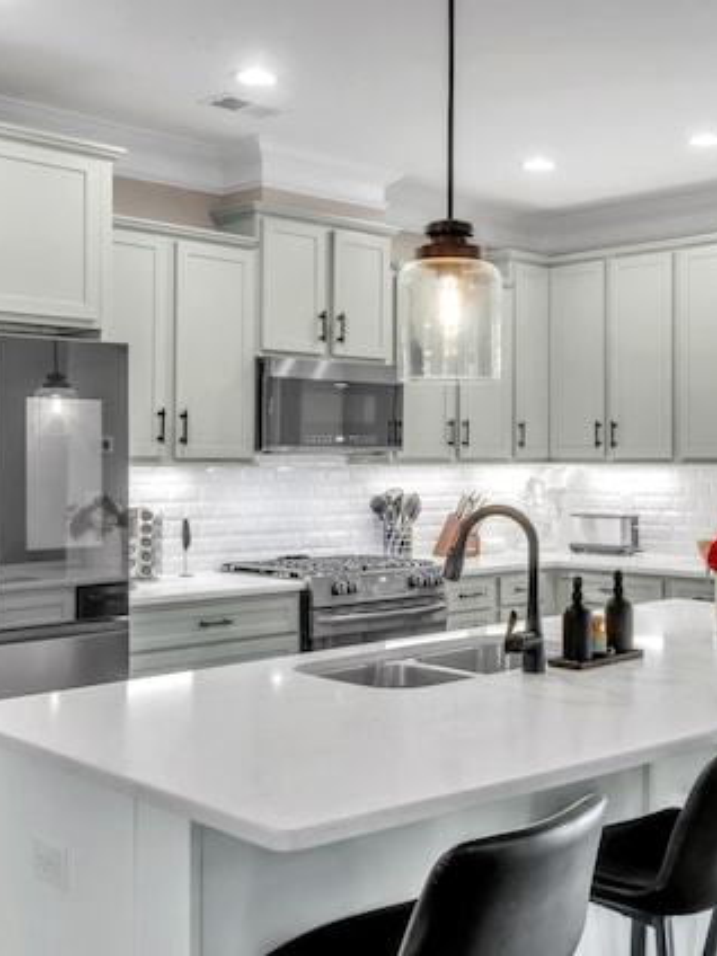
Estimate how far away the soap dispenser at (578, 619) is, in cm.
298.8
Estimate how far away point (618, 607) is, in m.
3.123
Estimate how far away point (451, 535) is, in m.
6.066
